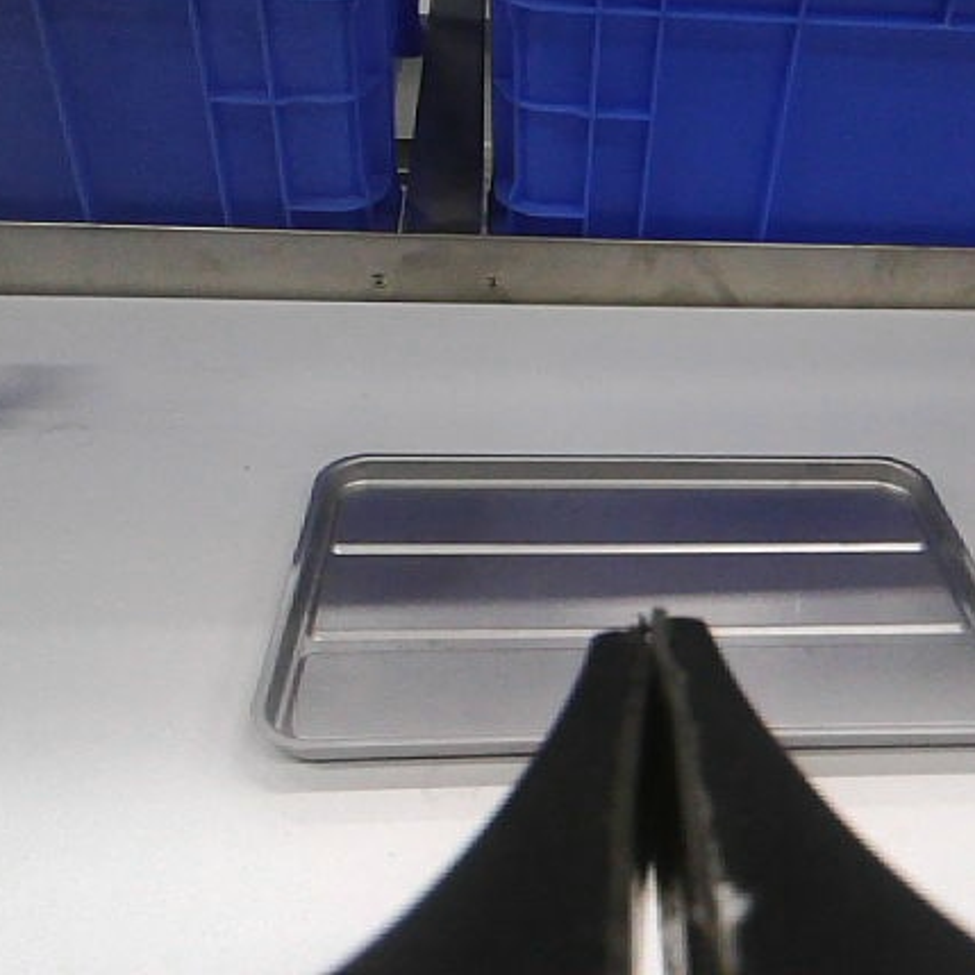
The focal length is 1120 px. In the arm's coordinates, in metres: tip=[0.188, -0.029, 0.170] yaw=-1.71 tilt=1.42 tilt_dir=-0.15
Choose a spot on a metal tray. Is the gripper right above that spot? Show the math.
Metal tray: at (453, 582)
Going straight down, the gripper lands: below the image
Gap right in the image ≈ -0.060 m
Gap up in the image ≈ 0.222 m
Image right, in the arm's axes = (cos(yaw), sin(yaw)) = (cos(-1.71), sin(-1.71)) = (-0.139, -0.990)
Image up, in the arm's axes = (-sin(yaw), cos(yaw)) = (0.990, -0.139)
Move = gap right × image right + gap up × image up = -0.060 × (-0.139, -0.990) + 0.222 × (0.990, -0.139) = (0.228, 0.029) m
New position = tip + move = (0.188, -0.029) + (0.228, 0.029) = (0.416, 0.000) m
Distance to move = √(0.228² + 0.029²) = 0.230 m
Lined up (within 0.02 m)? 0.230 ≥ 0.02, so no
